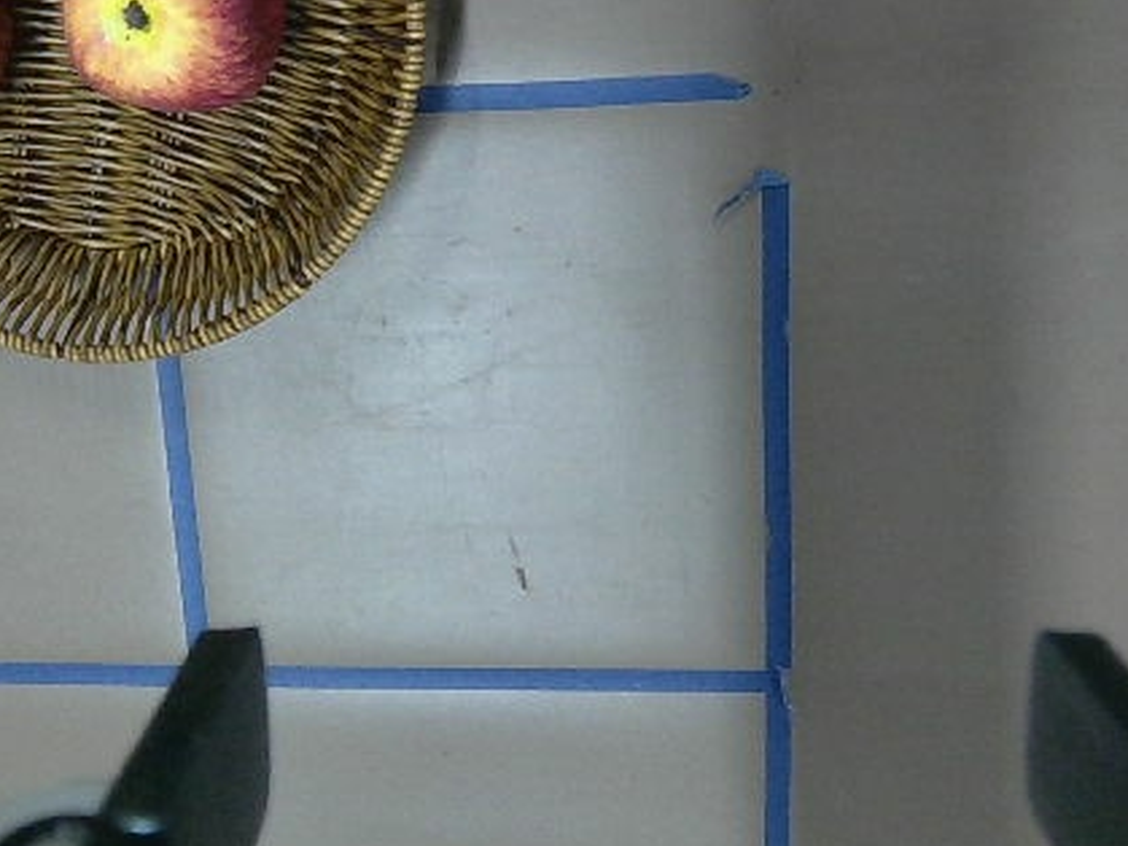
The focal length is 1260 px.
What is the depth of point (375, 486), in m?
0.503
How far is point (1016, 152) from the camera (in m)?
0.449
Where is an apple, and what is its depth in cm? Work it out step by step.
Pixel: (173, 1)
Endpoints: (63, 14), (284, 14)
Size in the image = 284 - 63 = 221 px
Actual size ≈ 6.9 cm
Depth = focal length × actual size / size in the image = 1260 × 6.9 / 221 = 39.3 cm
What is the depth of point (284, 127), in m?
0.466
